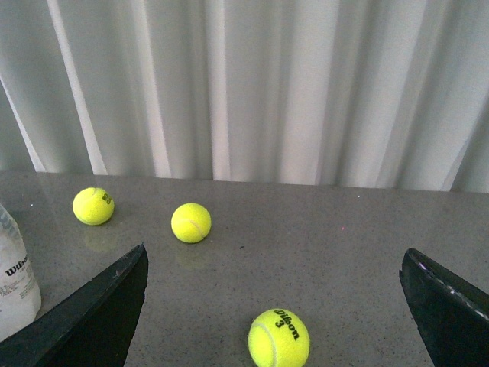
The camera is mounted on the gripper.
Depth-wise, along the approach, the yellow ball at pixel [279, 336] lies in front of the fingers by 12.2 cm.
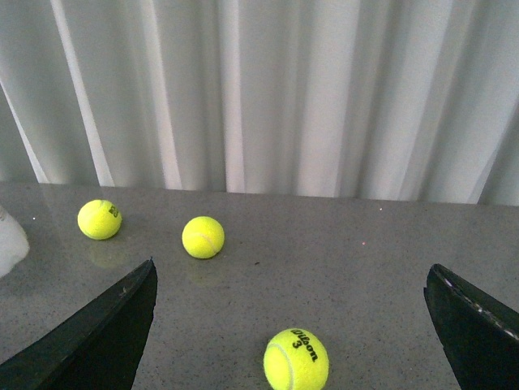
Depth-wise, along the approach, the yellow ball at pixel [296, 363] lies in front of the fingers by 11.6 cm.
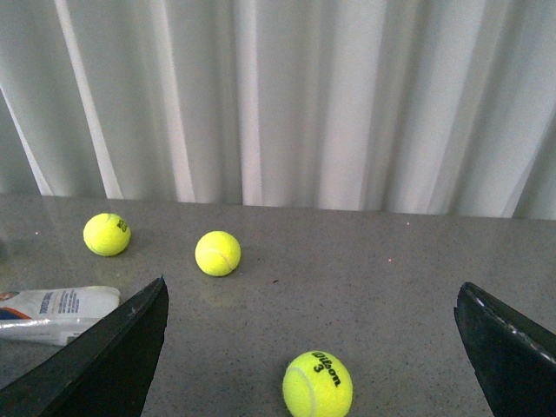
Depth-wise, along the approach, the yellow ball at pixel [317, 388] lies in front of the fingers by 11.6 cm.
